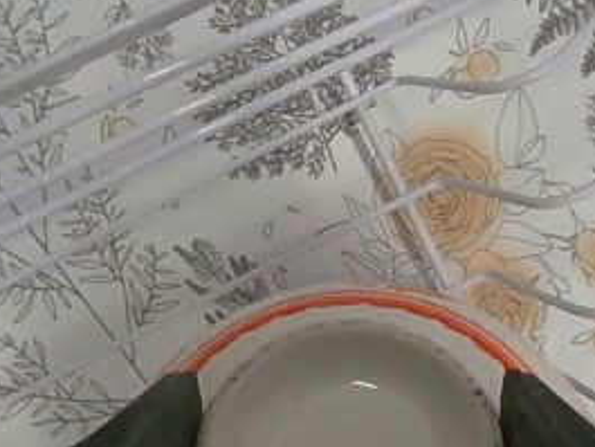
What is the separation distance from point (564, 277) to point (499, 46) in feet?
0.256

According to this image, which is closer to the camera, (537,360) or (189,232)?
(537,360)

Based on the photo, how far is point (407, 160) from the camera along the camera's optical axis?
0.280 meters

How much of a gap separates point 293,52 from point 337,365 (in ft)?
0.490

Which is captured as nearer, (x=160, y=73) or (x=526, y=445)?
(x=526, y=445)

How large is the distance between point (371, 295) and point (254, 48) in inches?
4.94

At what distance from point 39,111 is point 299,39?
0.081 metres

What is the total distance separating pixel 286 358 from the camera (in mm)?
146

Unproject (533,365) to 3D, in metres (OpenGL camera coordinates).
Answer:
(0.045, -0.027, -0.164)

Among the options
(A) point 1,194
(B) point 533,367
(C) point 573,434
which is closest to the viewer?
(C) point 573,434

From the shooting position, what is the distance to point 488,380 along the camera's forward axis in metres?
0.151

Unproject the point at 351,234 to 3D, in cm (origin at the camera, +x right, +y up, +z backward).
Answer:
(1.7, -0.4, -27.9)

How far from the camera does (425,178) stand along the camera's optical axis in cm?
28.1

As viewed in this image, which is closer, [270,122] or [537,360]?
[537,360]

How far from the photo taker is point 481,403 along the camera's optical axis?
0.139m

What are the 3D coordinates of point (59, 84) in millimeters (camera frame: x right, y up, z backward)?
(-70, 41, -270)

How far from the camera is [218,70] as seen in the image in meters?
0.275

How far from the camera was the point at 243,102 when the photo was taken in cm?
27.6

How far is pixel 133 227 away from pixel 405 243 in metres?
0.084

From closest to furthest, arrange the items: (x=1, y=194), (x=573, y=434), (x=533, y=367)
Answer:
(x=573, y=434) → (x=533, y=367) → (x=1, y=194)

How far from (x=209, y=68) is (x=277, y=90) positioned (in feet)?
0.071

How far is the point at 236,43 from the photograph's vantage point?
0.273 metres

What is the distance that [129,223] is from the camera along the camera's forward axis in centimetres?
27.1
